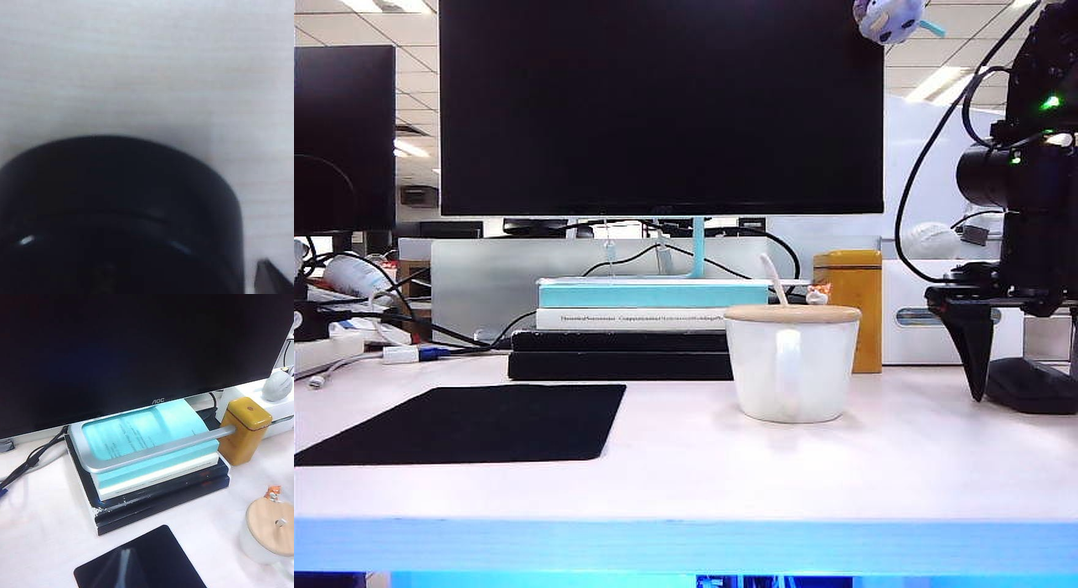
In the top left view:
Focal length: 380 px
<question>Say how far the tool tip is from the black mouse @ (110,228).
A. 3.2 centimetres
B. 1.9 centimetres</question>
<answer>A</answer>
